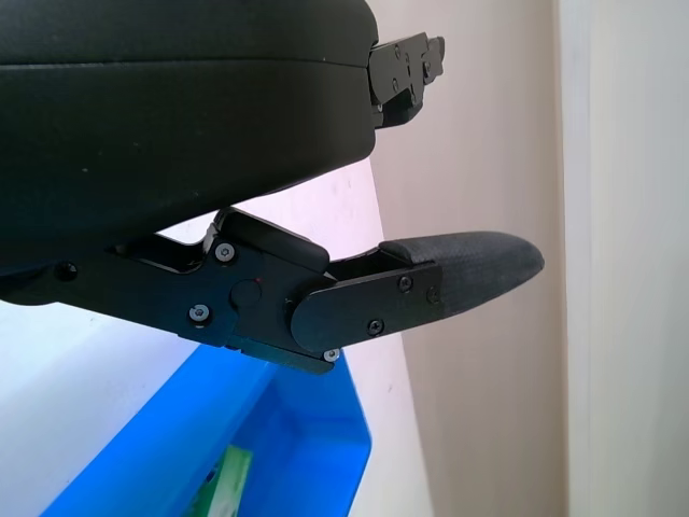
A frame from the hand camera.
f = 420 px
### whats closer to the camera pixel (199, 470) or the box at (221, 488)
pixel (199, 470)

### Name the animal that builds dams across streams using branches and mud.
The beaver

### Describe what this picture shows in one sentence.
A black robotic gripper with jointed fingers is seen close up above a white surface, with a blue bin holding a green item below it and a pale wall or panel to the right.

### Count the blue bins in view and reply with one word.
One

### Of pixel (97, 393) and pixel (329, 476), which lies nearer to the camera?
pixel (97, 393)

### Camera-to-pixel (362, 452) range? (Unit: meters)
0.335 m

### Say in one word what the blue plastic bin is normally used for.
Storage

